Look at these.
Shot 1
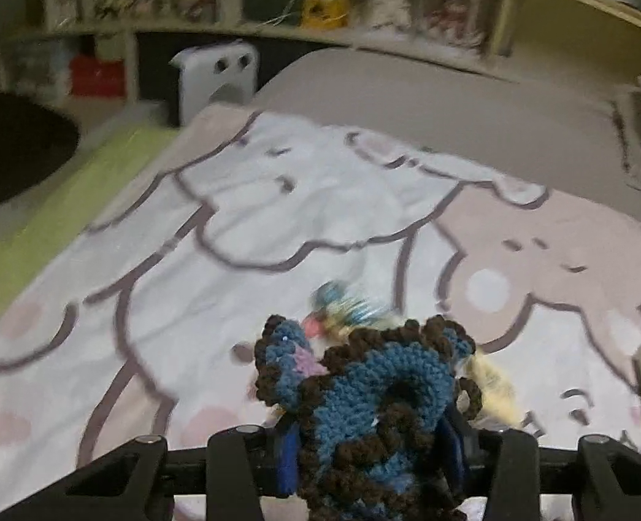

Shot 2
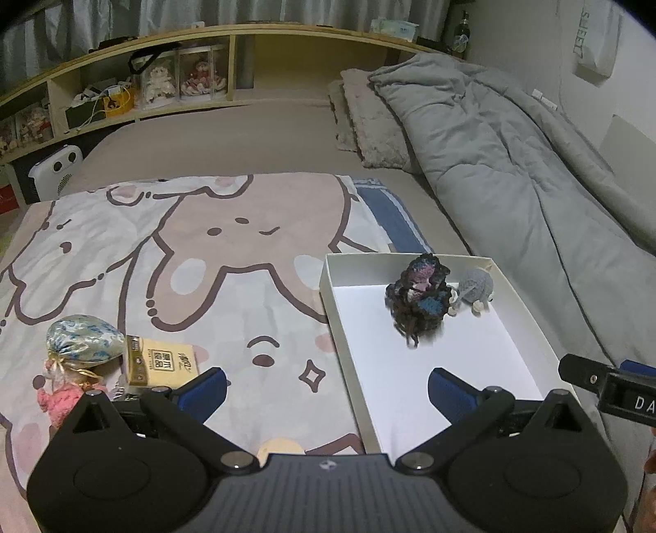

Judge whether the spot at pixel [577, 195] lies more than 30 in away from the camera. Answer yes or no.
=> no
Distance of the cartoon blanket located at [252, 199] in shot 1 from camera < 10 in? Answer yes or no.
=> no
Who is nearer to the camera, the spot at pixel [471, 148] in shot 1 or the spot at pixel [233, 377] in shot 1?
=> the spot at pixel [233, 377] in shot 1
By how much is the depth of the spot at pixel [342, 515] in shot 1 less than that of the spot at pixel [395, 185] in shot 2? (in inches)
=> 21.1 in
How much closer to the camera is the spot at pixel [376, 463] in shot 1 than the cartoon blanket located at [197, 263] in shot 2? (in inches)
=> 10.7 in
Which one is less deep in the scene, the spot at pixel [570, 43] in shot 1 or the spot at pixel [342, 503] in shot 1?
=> the spot at pixel [342, 503] in shot 1
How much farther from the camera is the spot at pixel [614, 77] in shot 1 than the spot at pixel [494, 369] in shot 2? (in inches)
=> 29.4 in
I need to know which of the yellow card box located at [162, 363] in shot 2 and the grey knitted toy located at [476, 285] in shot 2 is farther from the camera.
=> the grey knitted toy
